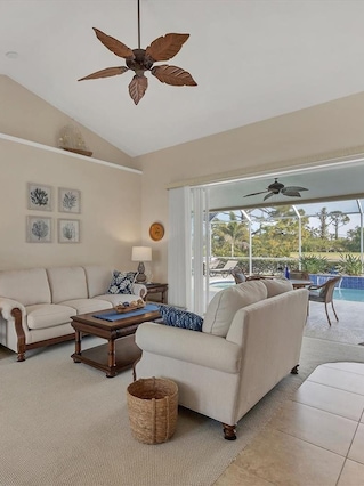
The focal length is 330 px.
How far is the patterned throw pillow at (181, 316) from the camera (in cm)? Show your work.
Opposite edges: (159, 312), (203, 322)
Physical span ≈ 33.3 cm
Span in the image = √((203 − 159)² + (322 − 312)²) = 45 px
Depth = focal length × physical span ÷ span in the image = 330 × 33.3 ÷ 45 = 244.2 cm
